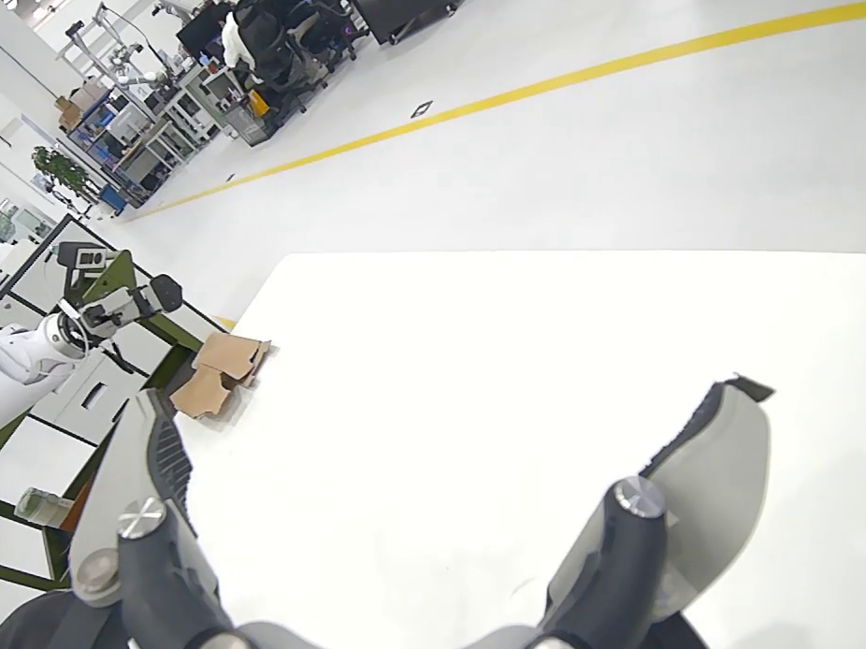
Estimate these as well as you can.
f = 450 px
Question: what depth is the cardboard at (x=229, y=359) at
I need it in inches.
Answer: The cardboard at (x=229, y=359) sits about 27.4 in away.

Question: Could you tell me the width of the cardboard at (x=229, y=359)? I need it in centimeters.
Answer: Probably around 14.2 cm.

